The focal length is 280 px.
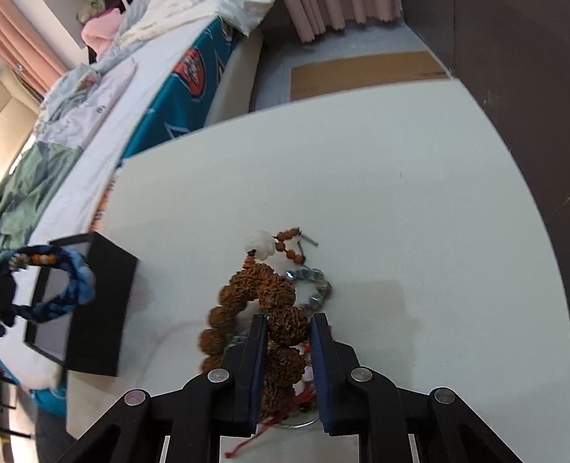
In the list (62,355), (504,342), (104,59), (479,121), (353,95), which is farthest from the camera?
(104,59)

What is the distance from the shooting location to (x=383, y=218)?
7.08 inches

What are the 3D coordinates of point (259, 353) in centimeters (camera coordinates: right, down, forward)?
(-0.9, 4.2, 8.8)

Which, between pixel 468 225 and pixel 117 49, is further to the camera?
pixel 117 49

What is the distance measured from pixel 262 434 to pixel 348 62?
134.0 cm

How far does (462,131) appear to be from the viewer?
190 millimetres

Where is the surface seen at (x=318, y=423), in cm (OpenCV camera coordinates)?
(2.0, 10.9, 12.9)

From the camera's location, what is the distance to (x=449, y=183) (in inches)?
6.83

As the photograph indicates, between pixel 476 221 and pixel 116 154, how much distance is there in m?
0.465

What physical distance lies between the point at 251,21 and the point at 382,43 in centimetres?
68.4

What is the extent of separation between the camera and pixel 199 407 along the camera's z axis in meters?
0.060

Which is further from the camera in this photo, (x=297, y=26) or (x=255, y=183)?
(x=297, y=26)

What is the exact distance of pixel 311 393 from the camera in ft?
0.443

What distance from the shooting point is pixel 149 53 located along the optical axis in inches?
28.20

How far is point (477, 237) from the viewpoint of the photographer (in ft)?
0.488

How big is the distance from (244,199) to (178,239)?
0.070 meters

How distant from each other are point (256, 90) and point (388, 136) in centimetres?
112.8

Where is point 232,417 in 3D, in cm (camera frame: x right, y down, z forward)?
(-1.4, 5.0, 6.1)

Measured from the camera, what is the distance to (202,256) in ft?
0.703

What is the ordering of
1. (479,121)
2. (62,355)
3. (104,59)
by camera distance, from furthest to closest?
(104,59) → (479,121) → (62,355)

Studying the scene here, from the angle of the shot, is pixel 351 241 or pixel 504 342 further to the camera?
pixel 351 241

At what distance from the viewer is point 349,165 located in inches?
8.29

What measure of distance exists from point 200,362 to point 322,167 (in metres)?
0.175
